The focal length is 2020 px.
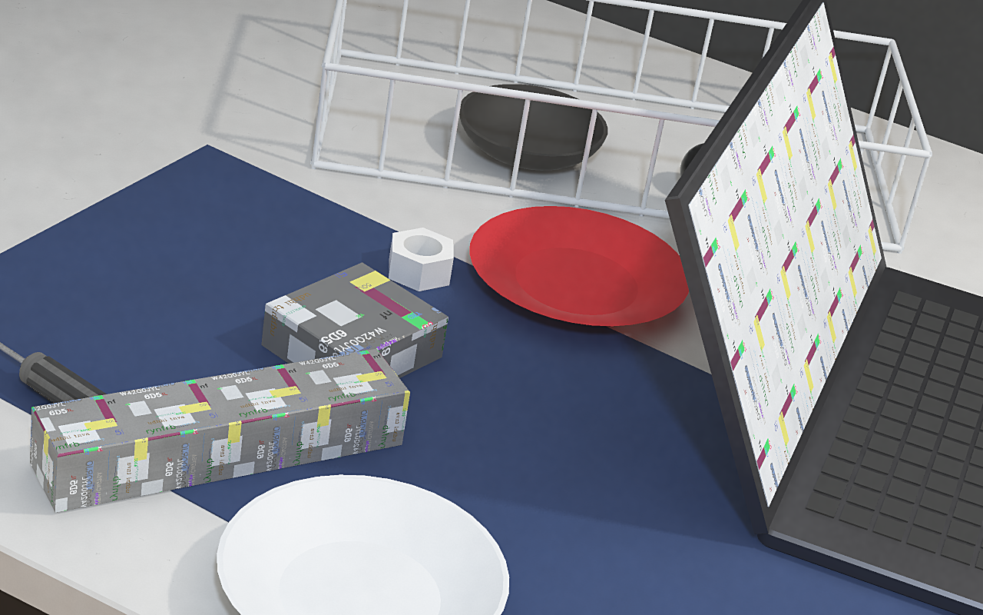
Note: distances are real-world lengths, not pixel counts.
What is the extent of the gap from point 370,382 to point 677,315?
10.21 inches

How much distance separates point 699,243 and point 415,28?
0.607 m

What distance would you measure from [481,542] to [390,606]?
60 mm

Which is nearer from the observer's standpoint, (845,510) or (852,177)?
(845,510)

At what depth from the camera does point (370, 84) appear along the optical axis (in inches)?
58.57

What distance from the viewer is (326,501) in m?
1.044

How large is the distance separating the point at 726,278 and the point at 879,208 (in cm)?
41.6

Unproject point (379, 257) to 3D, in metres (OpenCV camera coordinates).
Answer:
(-0.071, -0.032, 1.283)

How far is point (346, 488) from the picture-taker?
105.0cm

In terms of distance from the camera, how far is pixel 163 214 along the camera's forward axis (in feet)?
4.228

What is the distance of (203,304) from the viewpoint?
47.59 inches

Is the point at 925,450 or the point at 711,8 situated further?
the point at 711,8

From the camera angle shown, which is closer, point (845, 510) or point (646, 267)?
point (845, 510)

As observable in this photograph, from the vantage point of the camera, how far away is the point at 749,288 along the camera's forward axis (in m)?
1.091

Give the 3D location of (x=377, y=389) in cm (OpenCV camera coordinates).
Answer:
(-6.2, 4.4, 109.6)

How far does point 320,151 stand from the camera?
1.384 metres

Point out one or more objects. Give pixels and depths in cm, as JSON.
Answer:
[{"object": "box", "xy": [215, 428], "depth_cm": 104.8}, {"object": "plate", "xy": [579, 266], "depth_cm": 130.3}]

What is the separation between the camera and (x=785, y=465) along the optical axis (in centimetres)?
111.9
